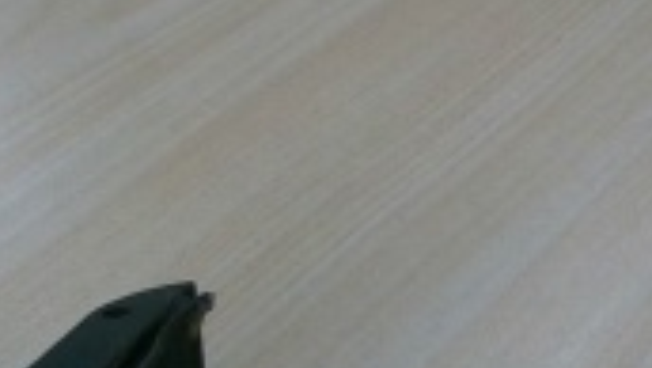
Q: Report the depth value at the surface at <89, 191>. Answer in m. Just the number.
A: 0.191
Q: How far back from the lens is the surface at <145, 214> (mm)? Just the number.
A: 183
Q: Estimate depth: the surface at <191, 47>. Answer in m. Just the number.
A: 0.219
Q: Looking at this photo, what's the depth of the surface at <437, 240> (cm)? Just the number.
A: 16.5
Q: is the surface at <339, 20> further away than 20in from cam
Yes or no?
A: no
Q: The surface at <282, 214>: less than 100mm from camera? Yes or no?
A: no
